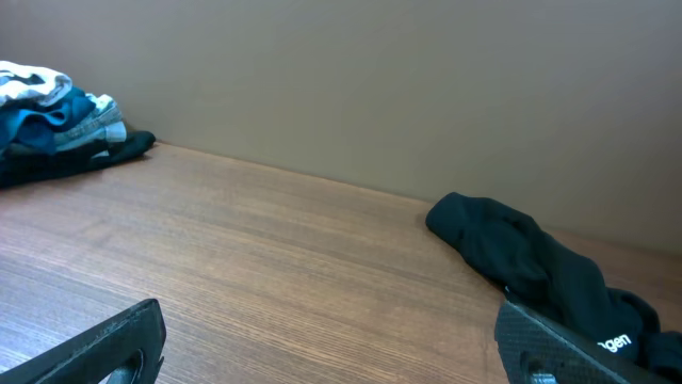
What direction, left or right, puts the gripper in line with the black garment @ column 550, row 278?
The answer is right.
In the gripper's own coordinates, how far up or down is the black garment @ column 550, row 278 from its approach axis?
It's 16.8 centimeters down.
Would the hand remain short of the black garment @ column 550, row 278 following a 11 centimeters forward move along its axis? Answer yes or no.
Yes
